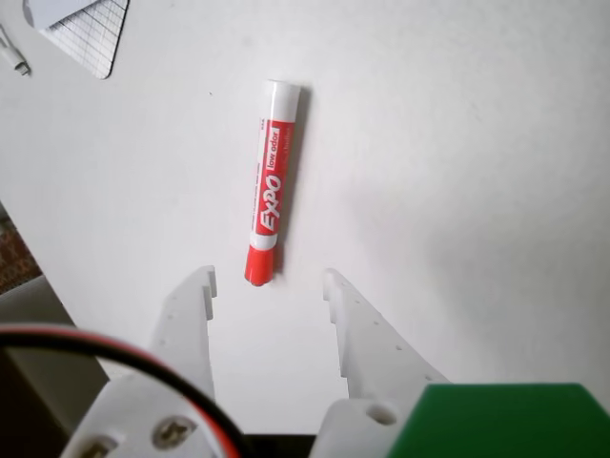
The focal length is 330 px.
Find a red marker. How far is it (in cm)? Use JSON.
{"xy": [278, 118], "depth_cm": 17.0}
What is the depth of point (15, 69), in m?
0.249
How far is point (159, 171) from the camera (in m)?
0.234
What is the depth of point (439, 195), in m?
0.170
